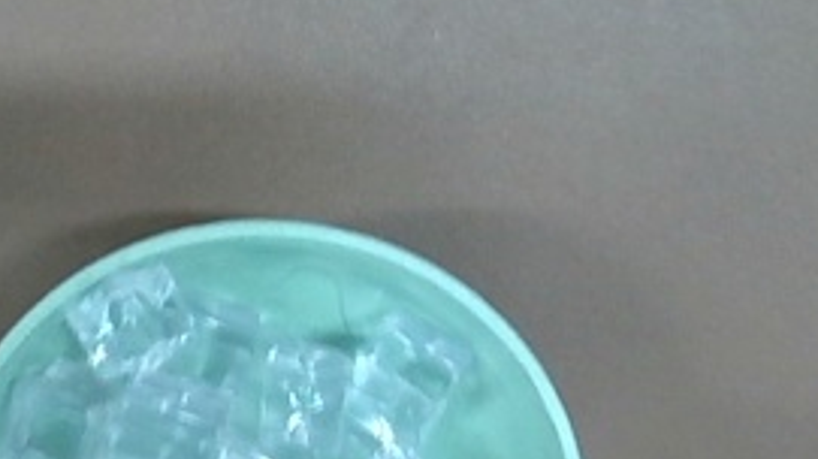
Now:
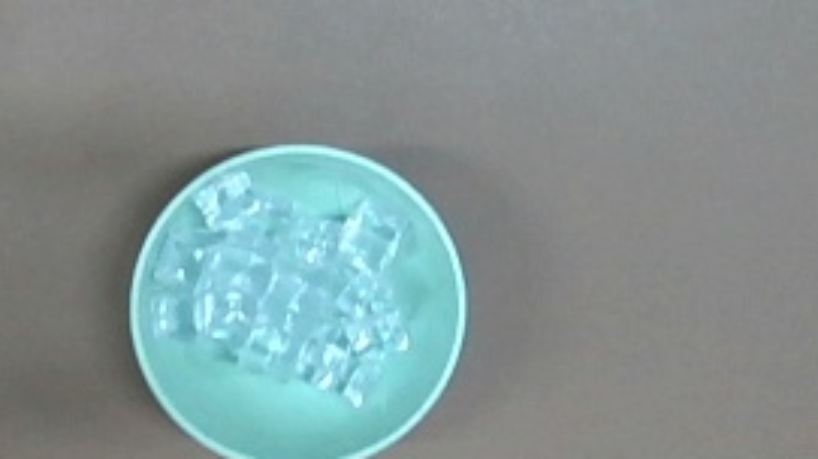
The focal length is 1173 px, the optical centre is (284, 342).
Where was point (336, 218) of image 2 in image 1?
[339, 345]
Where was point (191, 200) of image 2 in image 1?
[63, 316]
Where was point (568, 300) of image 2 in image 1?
out of view
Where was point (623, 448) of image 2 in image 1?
out of view
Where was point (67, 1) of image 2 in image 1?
out of view
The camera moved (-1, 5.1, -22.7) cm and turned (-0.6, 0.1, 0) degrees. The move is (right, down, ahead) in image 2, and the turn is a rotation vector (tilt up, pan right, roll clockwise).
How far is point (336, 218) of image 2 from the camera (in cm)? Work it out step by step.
Match in image 1: (339, 345)
Lens distortion: small
Without the rotation = (339, 345) rotated by (0.6, -0.1, 0) degrees = (337, 333)
Disparity in y = 333 - 218 = 115 px
Pixels from centre = 333 - 342 = -9 px
Depth = (focal length * move down - pixels from centre * move ahead) / disparity = (1173 * 5.1 - (-9) * (-22.7)) / 115 = (5982.3 - 204.3) / 115 = 5778 / 115 = 50.2 cm
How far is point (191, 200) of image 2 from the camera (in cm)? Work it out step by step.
Match in image 1: (63, 316)
Lens distortion: small
Without the rotation = (63, 316) rotated by (0.6, -0.1, 0) degrees = (61, 304)
Disparity in x = 61 - 191 = -130 px
Pixels from centre = 61 - 284 = -223 px
Depth = (focal length * move right - pixels from centre * move ahead) / disparity = (1173 * (-1) - (-223) * (-22.7)) / (-130) = (-1173 - 5062.1) / (-130) = -6235.1 / (-130) = 48.0 cm
